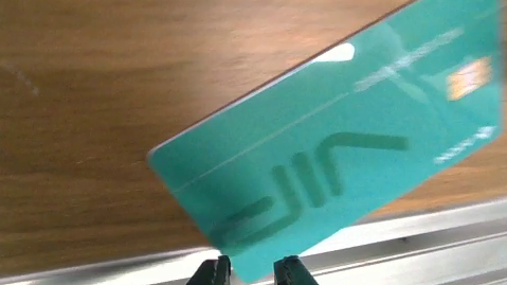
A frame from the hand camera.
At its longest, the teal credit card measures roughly 8.6 cm.
